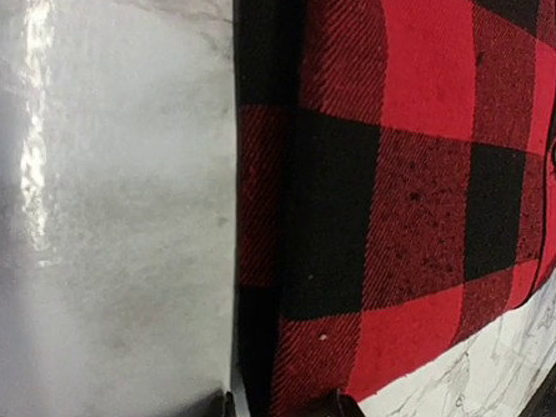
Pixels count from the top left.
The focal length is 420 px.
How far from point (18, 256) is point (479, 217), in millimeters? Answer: approximately 115 mm
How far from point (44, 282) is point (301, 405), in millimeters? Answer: approximately 63 mm
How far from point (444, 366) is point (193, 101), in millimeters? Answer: approximately 165 mm
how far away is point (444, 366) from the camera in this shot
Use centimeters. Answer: approximately 17.7 cm
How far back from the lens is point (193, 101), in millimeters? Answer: approximately 78 mm
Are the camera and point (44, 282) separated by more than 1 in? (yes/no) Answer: yes
